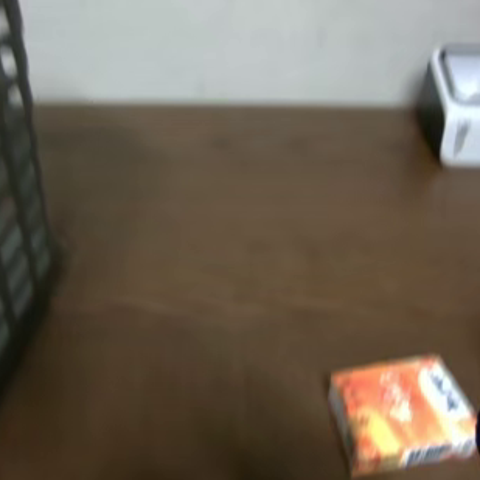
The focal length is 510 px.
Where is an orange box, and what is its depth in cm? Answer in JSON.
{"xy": [403, 412], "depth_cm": 28.4}
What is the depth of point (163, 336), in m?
0.360
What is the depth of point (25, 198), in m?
0.309
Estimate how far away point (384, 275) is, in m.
0.407
